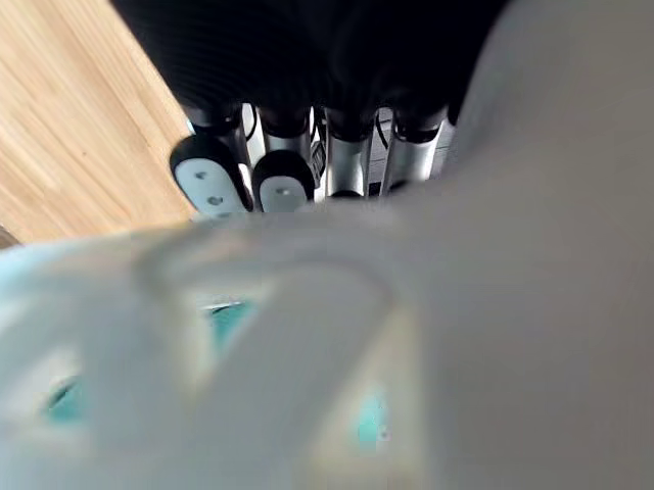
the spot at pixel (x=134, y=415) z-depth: 6.7 centimeters.
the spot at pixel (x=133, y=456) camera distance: 6.3 centimeters.
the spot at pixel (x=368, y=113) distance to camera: 6.6 centimeters.
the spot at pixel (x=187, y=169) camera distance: 10.5 centimeters.
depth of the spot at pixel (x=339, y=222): 6.9 centimeters.
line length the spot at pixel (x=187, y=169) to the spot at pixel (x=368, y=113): 6.9 centimeters.
